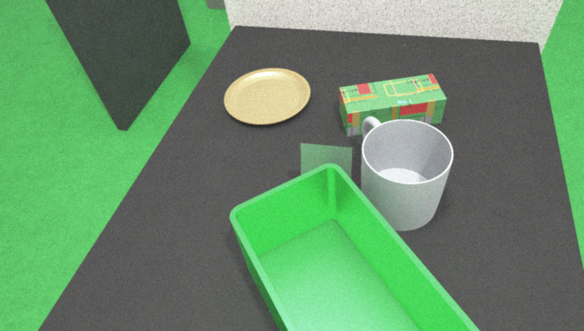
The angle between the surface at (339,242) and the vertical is 90 degrees.
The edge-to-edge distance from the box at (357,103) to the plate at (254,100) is 1.9 inches.
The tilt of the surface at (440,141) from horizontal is 90 degrees.
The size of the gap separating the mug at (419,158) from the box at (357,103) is 1.3 inches.
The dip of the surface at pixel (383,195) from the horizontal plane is 89 degrees.
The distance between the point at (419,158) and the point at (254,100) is 10.9 inches.
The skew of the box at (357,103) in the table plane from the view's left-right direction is 6 degrees.
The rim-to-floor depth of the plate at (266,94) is 0.4 inches.
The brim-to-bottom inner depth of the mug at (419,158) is 3.1 inches.
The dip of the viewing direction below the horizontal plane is 48 degrees.
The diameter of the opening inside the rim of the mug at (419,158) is 3.5 inches.
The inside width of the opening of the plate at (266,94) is 5.0 inches.
